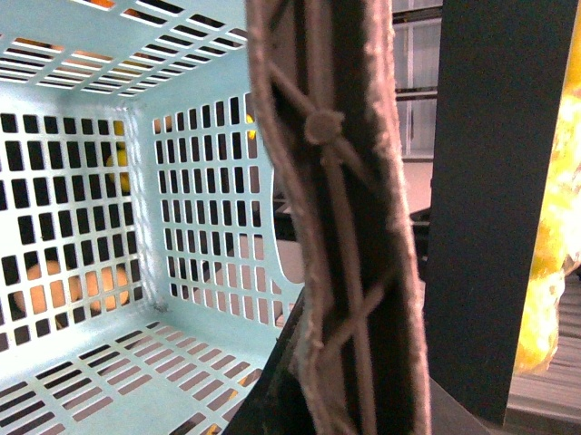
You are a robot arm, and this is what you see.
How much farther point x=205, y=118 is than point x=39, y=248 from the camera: 5.2 cm.
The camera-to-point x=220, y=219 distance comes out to 28.4 cm.
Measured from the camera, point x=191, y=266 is 32.5 cm away.
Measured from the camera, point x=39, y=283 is 27.5 cm away.
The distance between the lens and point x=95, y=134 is 29.9 cm.
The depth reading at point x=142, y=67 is 25.0 cm.
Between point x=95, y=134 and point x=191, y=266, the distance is 13.7 cm.
